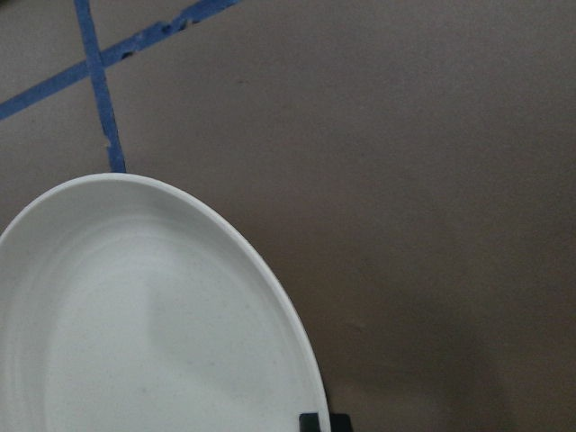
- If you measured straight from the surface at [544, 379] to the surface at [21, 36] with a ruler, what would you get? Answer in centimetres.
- Roughly 32.1 cm in a straight line.
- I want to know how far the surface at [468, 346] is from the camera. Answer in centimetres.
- It's 16.7 cm away.
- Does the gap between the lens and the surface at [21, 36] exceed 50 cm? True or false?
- False
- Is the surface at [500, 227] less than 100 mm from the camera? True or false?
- False
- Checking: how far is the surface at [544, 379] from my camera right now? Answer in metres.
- Roughly 0.158 m.
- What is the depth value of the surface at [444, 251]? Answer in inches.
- It's roughly 6.7 in from the lens.
